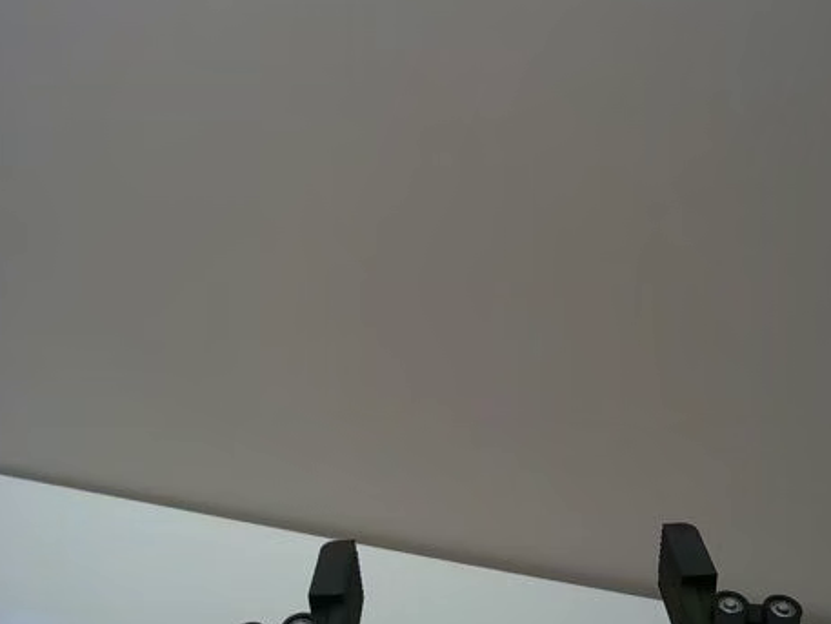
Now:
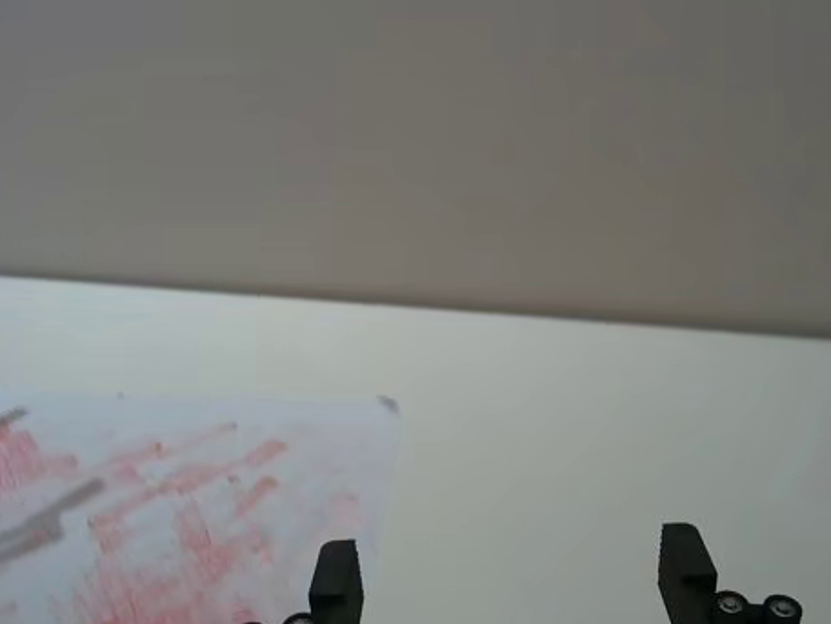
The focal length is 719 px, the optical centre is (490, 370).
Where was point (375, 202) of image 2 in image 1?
[430, 459]
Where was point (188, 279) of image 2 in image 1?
[238, 508]
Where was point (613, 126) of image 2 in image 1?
[669, 415]
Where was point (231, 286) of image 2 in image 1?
[279, 520]
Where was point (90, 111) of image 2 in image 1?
[177, 352]
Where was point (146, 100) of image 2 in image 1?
[229, 349]
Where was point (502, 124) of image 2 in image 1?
[560, 403]
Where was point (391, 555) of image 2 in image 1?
out of view
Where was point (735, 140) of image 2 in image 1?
[791, 440]
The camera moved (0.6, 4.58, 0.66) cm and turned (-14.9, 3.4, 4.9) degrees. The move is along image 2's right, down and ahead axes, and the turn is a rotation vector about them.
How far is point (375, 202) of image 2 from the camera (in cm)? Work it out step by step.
Match in image 1: (430, 459)
Lens distortion: small
Without the rotation = (430, 459) rotated by (14.9, -3.4, -4.9) degrees = (386, 278)
Shift in y = 278 - 202 = 76 px
Pixels from centre = 278 - 370 = -92 px
Depth = (focal length * move down - pixels from centre * move ahead) / shift = (719 * 4.58 - (-92) * 0.66) / 76 = (3293.02 - (-60.72)) / 76 = 3353.74 / 76 = 44.1 cm
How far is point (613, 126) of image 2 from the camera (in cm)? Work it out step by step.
Match in image 1: (669, 415)
Lens distortion: small
Without the rotation = (669, 415) rotated by (14.9, -3.4, -4.9) degrees = (622, 213)
Shift in y = 213 - 126 = 87 px
Pixels from centre = 213 - 370 = -157 px
Depth = (focal length * move down - pixels from centre * move ahead) / shift = (719 * 4.58 - (-157) * 0.66) / 87 = (3293.02 - (-103.62)) / 87 = 3396.64 / 87 = 39.0 cm
